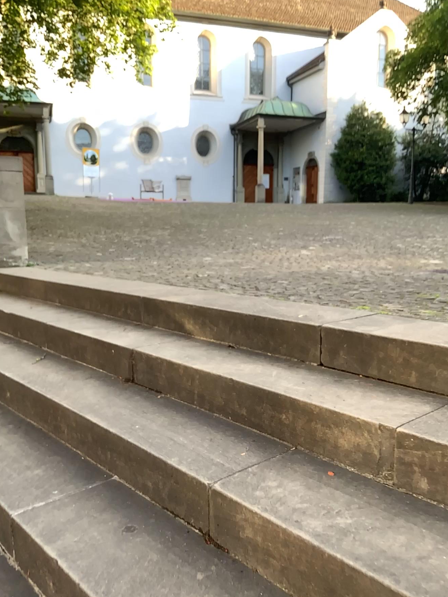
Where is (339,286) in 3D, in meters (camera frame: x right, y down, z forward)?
(0.80, -0.08, 3.77)

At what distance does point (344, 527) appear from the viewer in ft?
3.83

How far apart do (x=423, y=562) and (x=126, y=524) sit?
0.77m

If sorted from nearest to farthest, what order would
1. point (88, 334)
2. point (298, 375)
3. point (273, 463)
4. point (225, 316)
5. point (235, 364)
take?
point (273, 463) < point (298, 375) < point (235, 364) < point (225, 316) < point (88, 334)

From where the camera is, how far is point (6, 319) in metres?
3.41

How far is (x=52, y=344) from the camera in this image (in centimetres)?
286

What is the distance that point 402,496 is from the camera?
1311 mm

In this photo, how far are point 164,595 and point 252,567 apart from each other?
21 centimetres

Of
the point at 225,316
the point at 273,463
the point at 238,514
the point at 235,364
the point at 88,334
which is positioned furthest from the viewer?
the point at 88,334

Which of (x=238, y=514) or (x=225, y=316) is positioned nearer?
(x=238, y=514)

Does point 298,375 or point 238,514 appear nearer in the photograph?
point 238,514

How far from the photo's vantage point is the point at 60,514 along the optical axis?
4.93 feet

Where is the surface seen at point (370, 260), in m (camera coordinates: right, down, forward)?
(1.23, -0.32, 4.58)

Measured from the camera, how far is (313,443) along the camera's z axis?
1.53 m

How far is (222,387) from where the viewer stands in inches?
71.9

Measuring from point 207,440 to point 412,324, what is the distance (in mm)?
807

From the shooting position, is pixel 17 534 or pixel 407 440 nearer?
pixel 407 440

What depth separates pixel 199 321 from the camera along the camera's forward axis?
7.97 feet

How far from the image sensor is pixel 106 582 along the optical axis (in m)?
1.23

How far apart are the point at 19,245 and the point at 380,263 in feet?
9.97

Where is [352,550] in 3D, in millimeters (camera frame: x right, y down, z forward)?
(257, 505, 1091)

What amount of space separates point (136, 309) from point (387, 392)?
5.17ft

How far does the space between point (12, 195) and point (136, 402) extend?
129 inches
